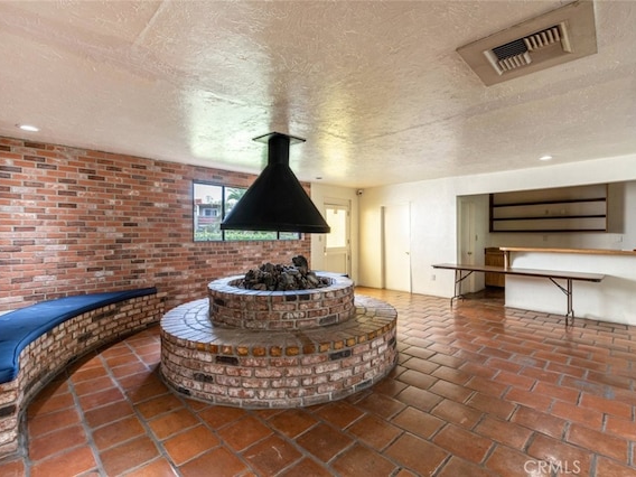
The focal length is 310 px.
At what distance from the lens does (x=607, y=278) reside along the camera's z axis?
4350mm

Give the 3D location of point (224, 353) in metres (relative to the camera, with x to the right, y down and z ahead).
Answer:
(-0.68, 0.83, 2.21)

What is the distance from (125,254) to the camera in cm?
385

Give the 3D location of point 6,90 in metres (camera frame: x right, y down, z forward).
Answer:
(-2.15, -1.02, 2.06)

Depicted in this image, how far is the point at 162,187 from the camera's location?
4194mm

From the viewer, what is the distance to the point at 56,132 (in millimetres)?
2960

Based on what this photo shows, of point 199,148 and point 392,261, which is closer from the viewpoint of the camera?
point 199,148

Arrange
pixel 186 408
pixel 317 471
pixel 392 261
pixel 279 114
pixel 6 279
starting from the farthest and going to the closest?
pixel 392 261, pixel 6 279, pixel 279 114, pixel 186 408, pixel 317 471

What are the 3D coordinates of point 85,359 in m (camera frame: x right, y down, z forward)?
(-2.26, 1.18, 2.92)

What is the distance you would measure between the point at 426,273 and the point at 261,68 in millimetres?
5319

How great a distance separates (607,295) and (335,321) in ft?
13.5

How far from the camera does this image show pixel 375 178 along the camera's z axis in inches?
227

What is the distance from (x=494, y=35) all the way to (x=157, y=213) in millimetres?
4080

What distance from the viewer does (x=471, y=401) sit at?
2.26 m

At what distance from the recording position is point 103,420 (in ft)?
6.53

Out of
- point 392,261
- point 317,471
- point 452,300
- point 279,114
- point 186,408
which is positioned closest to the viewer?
point 317,471

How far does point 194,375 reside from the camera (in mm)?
2290

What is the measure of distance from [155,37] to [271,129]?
147cm

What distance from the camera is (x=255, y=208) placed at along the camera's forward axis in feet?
10.0

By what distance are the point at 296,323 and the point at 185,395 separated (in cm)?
100

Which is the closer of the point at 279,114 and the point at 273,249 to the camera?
the point at 279,114

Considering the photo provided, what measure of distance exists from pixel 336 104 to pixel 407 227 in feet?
14.8

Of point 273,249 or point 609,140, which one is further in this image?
point 273,249
